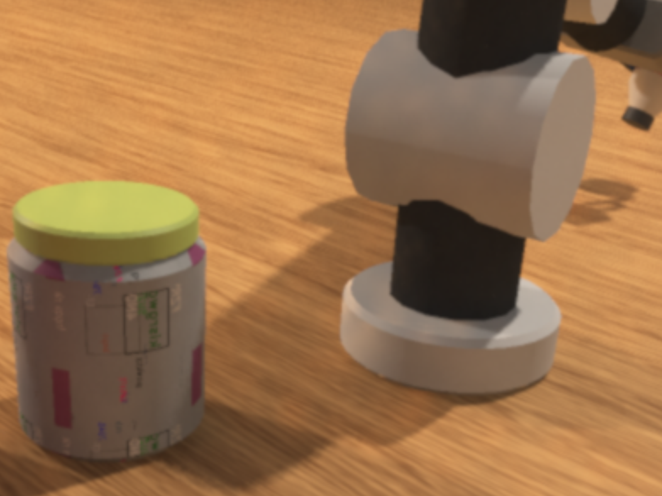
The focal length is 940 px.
The range from the camera to the jar at (107, 319) is 40.1 centimeters.
Checking the spot at (466, 22) against the spot at (161, 290), the one with less depth is the spot at (161, 290).
A straight line from the spot at (408, 7) to the spot at (171, 31) would be 100.5 centimeters long.
Ranking the spot at (171, 31) and the spot at (104, 454) by depth, the farther comes out as the spot at (171, 31).
The picture puts the spot at (171, 165) at a depth of 92.4 centimeters.
In the real scene, the spot at (466, 22) and the spot at (498, 68) are separated by 2.8 centimeters, point to point.
